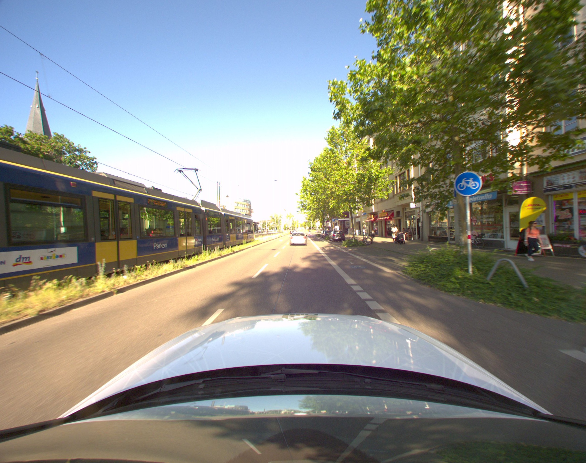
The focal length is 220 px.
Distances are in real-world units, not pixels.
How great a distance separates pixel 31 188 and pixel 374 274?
949cm

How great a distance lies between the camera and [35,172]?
4.98 meters

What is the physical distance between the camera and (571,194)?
899 centimetres

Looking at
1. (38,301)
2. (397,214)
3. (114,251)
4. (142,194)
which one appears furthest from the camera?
(397,214)

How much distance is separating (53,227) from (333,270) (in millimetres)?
9992

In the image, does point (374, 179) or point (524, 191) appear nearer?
point (524, 191)

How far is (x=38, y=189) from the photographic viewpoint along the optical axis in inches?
197

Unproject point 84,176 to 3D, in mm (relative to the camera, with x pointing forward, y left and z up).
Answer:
(6309, 6104, 1511)

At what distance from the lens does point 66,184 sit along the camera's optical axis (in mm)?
5592

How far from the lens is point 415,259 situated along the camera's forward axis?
751 cm

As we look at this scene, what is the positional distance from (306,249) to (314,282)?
38.6 feet

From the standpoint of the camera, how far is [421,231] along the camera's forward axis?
20.2 metres

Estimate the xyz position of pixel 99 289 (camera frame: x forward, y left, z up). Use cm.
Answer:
(544, 491, -146)

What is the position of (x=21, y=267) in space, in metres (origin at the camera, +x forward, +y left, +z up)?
(4.61, 5.79, -0.77)

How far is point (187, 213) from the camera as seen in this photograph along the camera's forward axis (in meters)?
11.6

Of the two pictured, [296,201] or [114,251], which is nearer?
[114,251]

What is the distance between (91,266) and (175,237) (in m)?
4.13

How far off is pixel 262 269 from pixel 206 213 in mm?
6835

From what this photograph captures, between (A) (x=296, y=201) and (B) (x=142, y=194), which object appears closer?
(B) (x=142, y=194)

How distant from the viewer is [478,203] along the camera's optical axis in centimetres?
1466

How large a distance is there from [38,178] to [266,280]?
236 inches

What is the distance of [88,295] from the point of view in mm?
4975

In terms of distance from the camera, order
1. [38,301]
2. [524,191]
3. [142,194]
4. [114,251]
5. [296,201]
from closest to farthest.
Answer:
1. [38,301]
2. [114,251]
3. [142,194]
4. [524,191]
5. [296,201]
